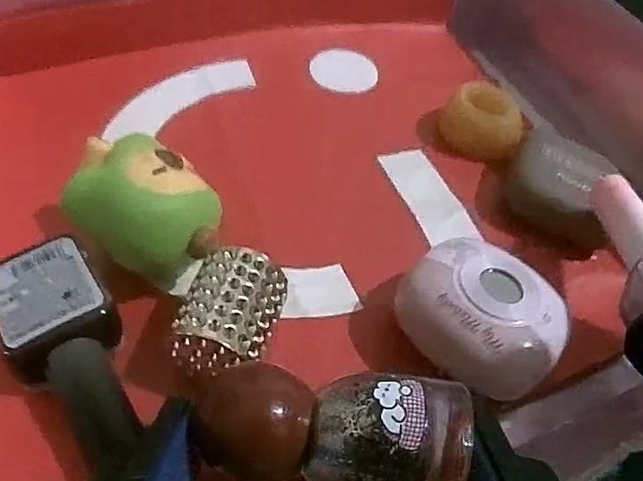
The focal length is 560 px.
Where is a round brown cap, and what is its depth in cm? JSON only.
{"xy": [256, 425], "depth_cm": 10.1}
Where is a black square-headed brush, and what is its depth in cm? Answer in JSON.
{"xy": [55, 316], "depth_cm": 12.7}
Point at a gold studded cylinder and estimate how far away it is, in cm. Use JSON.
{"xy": [230, 312], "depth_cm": 13.3}
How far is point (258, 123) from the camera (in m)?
0.218
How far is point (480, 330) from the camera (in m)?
0.141
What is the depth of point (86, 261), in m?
0.139
